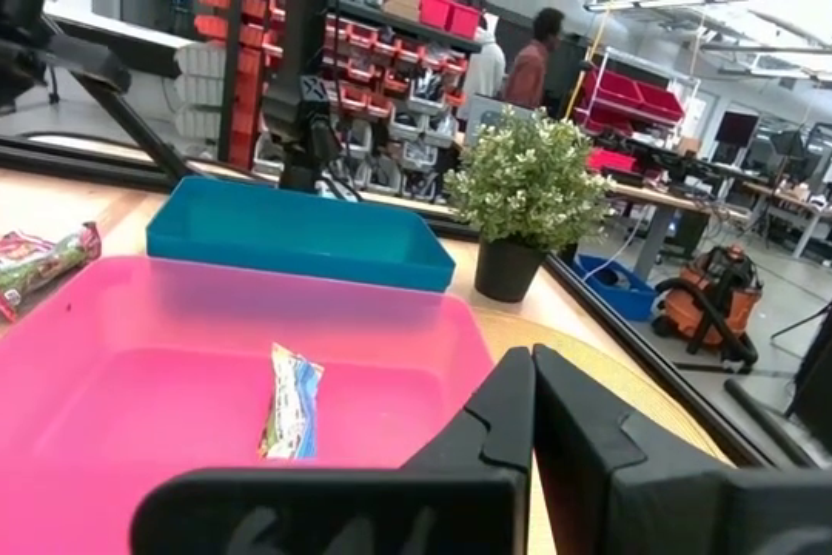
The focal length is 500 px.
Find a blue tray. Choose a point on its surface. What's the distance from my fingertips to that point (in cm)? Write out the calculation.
Where the fingertips would meet: at (528, 365), depth ≈ 10.9 cm
Blue tray: at (225, 222), depth ≈ 53.5 cm
Ahead = object depth - fingertip depth = 53.5 - 10.9 = 42.6 cm
Right of the fingertips ≈ -28.4 cm
Down from the fingertips ≈ -8.1 cm
Total distance = sqrt(ahead^2 + right^2 + down^2) = sqrt(42.6^2 + (-28.4)^2 + (-8.1)^2) = 51.8 cm
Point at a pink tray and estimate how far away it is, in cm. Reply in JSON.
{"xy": [130, 370], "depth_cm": 32.4}
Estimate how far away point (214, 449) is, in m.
0.284
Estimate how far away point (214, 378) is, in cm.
33.9
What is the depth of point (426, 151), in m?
2.279
